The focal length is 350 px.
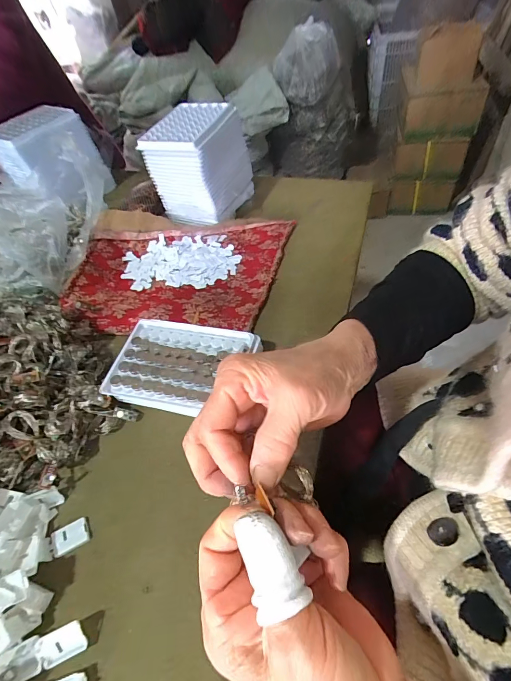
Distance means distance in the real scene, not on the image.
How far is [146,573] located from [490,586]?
237 mm

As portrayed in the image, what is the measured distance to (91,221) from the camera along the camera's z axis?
496 mm

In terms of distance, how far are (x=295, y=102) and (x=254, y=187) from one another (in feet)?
3.658

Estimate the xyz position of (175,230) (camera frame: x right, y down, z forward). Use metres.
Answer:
(-0.116, -0.160, 0.508)

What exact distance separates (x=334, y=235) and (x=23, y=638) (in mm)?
521

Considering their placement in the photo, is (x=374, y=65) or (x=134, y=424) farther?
(x=374, y=65)

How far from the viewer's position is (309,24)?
1396 millimetres

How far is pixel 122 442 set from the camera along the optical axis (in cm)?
33.3

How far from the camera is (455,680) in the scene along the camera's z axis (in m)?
0.244

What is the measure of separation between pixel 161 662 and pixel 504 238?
1.265 feet

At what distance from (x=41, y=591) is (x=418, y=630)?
28.2 centimetres

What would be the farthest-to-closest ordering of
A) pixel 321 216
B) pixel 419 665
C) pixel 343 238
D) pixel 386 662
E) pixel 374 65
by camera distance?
1. pixel 374 65
2. pixel 321 216
3. pixel 343 238
4. pixel 419 665
5. pixel 386 662

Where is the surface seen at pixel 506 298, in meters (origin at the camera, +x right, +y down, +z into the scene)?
(0.214, -0.035, 0.298)

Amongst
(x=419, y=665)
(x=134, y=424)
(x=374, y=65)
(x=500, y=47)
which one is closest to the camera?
(x=419, y=665)

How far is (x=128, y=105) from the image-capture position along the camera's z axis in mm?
1686

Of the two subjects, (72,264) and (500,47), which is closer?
(72,264)

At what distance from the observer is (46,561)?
27.1 cm

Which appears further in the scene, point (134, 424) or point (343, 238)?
point (343, 238)

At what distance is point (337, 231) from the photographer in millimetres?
514

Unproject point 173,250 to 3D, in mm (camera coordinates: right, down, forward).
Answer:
(-115, -126, 490)

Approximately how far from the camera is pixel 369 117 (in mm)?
2355

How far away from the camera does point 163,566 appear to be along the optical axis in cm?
26.3

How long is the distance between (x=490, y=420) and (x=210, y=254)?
37.5cm
